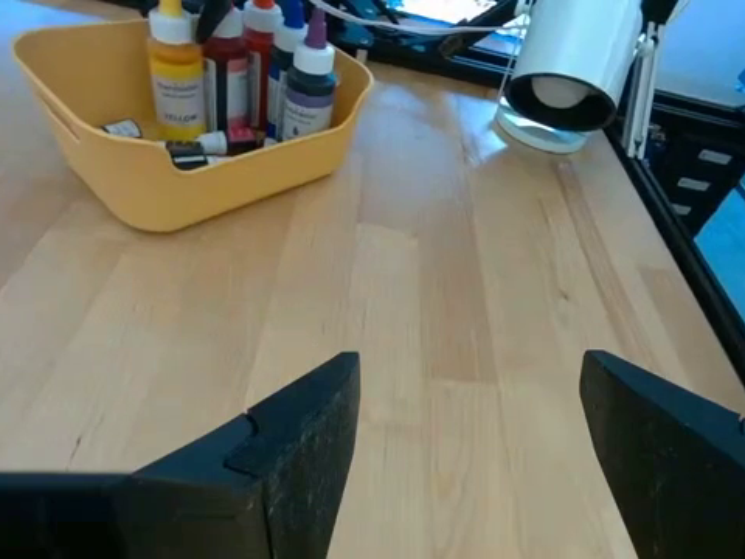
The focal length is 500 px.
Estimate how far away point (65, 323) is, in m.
0.26
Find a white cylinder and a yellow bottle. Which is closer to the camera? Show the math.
White cylinder: at (579, 47), depth: about 43.3 cm
Yellow bottle: at (176, 67), depth: about 33.3 cm
Compare the depths: 33.3 < 43.3
Answer: yellow bottle
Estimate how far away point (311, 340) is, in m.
0.29
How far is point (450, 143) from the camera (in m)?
0.49
